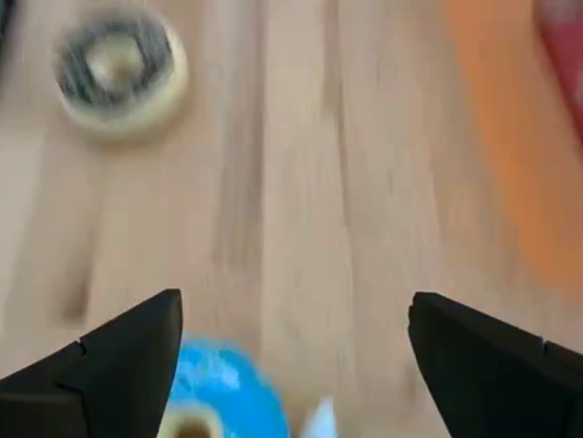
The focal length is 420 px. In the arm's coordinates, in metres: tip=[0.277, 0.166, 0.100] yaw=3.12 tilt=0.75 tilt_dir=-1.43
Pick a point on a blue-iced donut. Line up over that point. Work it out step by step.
Blue-iced donut: pixel (214, 411)
Spot straight below the gripper: (306, 348)
Gap right in the image ≈ -0.037 m
Gap up in the image ≈ -0.028 m
Image right, in the arm's axes = (cos(yaw), sin(yaw)) = (cos(3.12), sin(3.12)) = (-1.000, 0.022)
Image up, in the arm's axes = (-sin(yaw), cos(yaw)) = (-0.022, -1.000)
Move = gap right × image right + gap up × image up = -0.037 × (-1.000, 0.022) + (-0.028) × (-0.022, -1.000) = (0.038, 0.027) m
Goal = tip + move = (0.277, 0.166) + (0.038, 0.027) = (0.315, 0.193) m
Length of the move = √(0.038² + 0.027²) = 0.047 m
Lined up before moving (within 0.02 m)? 0.047 ≥ 0.02, so no
